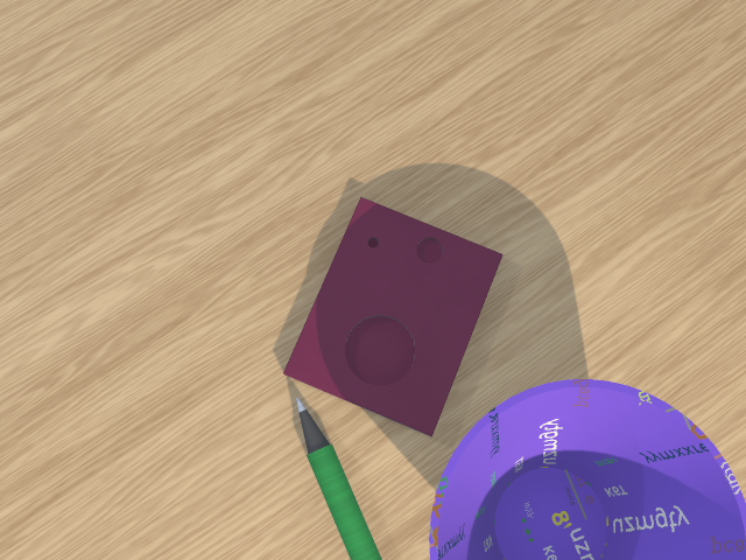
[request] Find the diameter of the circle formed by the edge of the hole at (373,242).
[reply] 0.007 m
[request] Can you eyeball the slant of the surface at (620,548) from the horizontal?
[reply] 61°
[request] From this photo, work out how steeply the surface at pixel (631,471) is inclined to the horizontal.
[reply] 62°
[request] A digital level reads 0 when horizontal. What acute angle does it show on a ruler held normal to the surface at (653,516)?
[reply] 28°
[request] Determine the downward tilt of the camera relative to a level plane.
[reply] 78°
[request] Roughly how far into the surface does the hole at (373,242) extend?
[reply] 0.005 m
